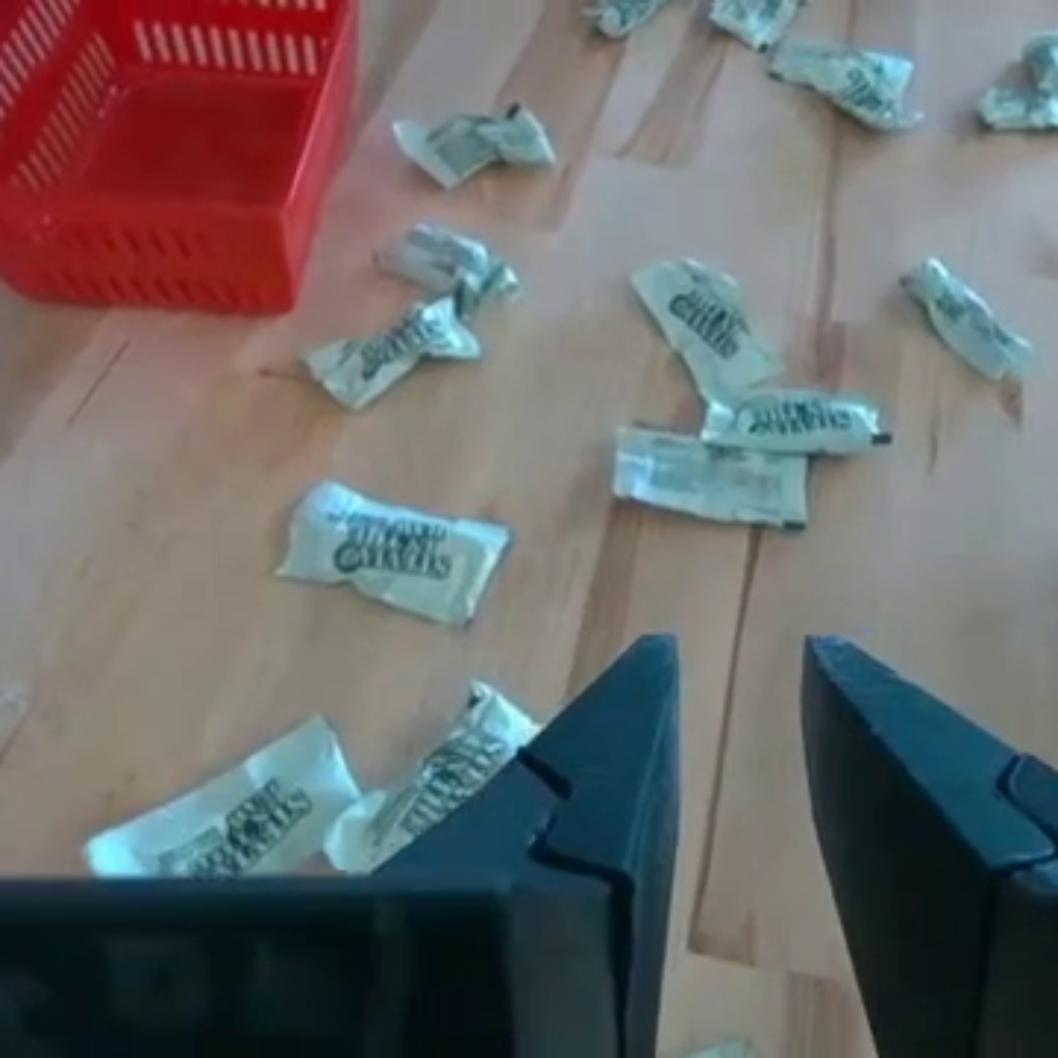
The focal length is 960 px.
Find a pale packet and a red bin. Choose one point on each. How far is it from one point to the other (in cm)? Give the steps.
Pale packet: at (697, 480), depth ≈ 29.5 cm
Red bin: at (119, 130), depth ≈ 35.6 cm
Gap in the image plane ≈ 25.3 cm
Depth gap = 35.6 - 29.5 = 6.1 cm
Distance = √(gap in the image plane² + depth gap²) = √(25.3² + 6.1²) = 26.0 cm
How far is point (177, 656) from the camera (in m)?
0.25
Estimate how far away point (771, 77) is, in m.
0.42
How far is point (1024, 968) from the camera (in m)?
0.06
